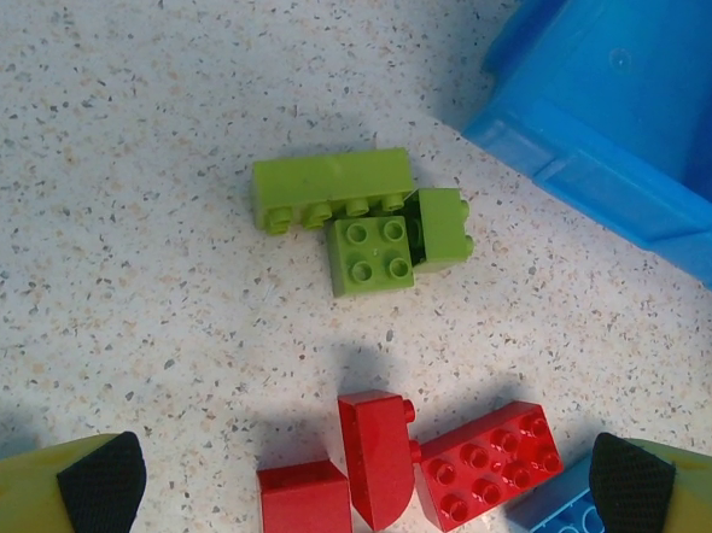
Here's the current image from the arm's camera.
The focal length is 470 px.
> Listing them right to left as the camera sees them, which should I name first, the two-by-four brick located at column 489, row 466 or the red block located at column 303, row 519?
the two-by-four brick
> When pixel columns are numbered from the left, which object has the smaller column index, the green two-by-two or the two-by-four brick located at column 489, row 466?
the green two-by-two
